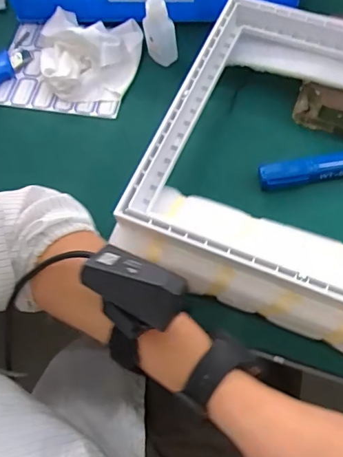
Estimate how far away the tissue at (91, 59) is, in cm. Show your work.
Edges: (39, 54), (141, 54)
Physical span: about 11.7 cm
Span in the image = 141 - 39 = 102 px
Focal length: about 450 px
Depth = focal length * physical span / span in the image = 450 * 11.7 / 102 = 51.6 cm
